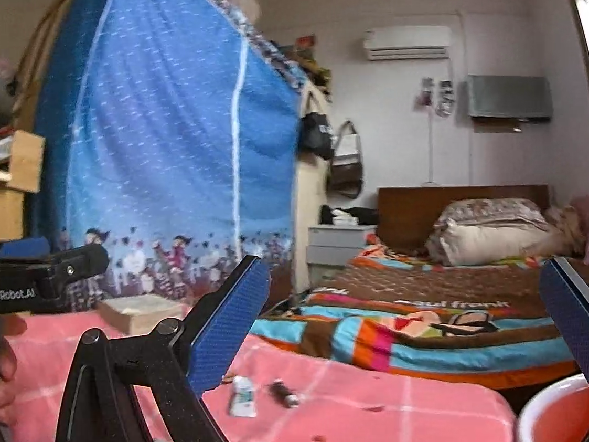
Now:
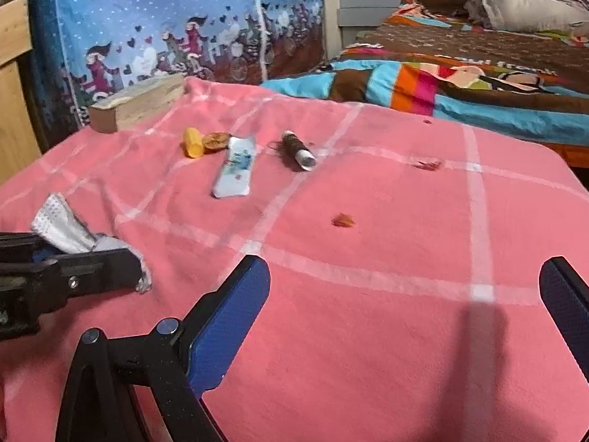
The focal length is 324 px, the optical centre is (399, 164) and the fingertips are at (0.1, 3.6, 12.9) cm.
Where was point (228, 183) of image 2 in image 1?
[240, 408]
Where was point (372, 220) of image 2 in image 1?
[337, 439]
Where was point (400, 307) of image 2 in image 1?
out of view
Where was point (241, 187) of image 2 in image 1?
[250, 412]
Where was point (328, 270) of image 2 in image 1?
out of view
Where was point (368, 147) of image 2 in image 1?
[334, 396]
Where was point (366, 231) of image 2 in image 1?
out of view
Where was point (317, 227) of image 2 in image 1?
[303, 440]
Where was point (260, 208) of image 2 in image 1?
[265, 426]
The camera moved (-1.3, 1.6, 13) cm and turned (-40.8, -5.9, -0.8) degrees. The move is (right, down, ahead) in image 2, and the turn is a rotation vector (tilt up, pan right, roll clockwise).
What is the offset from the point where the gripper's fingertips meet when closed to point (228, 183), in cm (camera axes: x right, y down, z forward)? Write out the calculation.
Match in image 1: (240, 408)
Lens distortion: too large to triangulate
Depth ≈ 17.8 cm
Right of the camera ≈ -10.4 cm
Down from the camera ≈ 1.1 cm
From the fingertips = (right, down, depth) - fingertips = (-10.4, 1.1, 17.8) - (0.1, 3.6, 12.9) = (-10.5, -2.5, 4.9) cm
Between the fingers? no
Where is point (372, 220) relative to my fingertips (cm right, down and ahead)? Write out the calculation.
Match in image 1: (337, 439)
Lens distortion: too large to triangulate
Depth ≈ 16.3 cm
Right of the camera = (x - centre x) * depth / focal length = (372 - 399) * 16.3 / 324 = -1.4 cm
Down from the camera = (y - centre y) * depth / focal length = (220 - 164) * 16.3 / 324 = 2.8 cm
From the fingertips = (right, down, depth) - fingertips = (-1.4, 2.8, 16.3) - (0.1, 3.6, 12.9) = (-1.5, -0.8, 3.4) cm
Between the fingers? no
